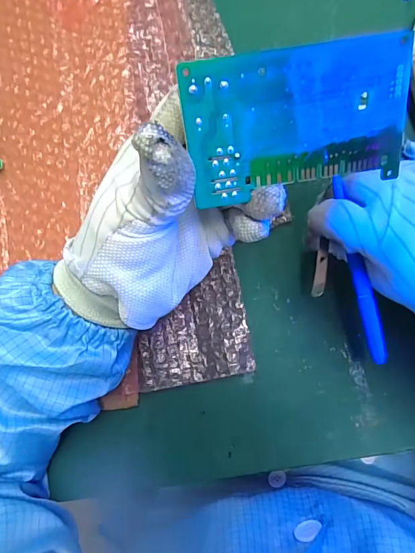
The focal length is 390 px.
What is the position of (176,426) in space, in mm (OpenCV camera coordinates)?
(-25, 123, 311)

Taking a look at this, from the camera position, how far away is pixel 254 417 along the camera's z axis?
12.28 inches

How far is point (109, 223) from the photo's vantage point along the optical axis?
0.197 metres

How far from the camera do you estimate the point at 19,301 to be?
8.99 inches

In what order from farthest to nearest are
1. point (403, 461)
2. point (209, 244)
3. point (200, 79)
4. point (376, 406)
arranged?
1. point (403, 461)
2. point (376, 406)
3. point (209, 244)
4. point (200, 79)

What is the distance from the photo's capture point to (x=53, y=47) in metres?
0.361

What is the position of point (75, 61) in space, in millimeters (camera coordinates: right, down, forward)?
(-114, -185, 355)

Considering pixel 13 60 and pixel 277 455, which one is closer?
pixel 277 455

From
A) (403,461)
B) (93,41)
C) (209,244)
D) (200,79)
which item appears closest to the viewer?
(200,79)

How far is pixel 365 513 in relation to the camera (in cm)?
26.1

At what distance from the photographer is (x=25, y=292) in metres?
0.231

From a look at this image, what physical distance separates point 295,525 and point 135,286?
209mm

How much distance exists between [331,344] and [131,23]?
326mm

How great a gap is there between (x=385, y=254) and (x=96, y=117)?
26.0 cm

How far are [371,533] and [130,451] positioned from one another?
19.1 centimetres

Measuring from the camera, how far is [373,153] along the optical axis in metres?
0.186

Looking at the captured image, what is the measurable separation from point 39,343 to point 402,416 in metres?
0.270

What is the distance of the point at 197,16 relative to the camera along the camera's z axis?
37.1cm

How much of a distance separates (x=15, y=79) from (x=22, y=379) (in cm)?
27.5

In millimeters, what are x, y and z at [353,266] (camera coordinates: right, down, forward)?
(100, -7, 265)

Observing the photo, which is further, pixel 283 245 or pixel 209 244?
pixel 283 245

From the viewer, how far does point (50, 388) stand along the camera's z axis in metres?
0.238

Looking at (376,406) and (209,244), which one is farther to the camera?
(376,406)
